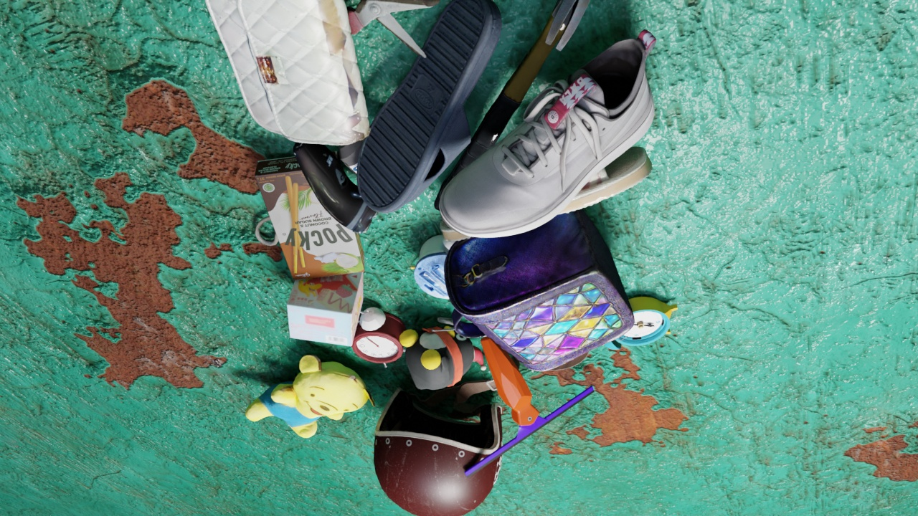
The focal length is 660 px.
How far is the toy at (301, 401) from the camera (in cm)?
115.6
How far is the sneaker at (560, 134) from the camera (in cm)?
64.4
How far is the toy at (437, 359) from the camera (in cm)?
102.9
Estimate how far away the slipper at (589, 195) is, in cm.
77.1
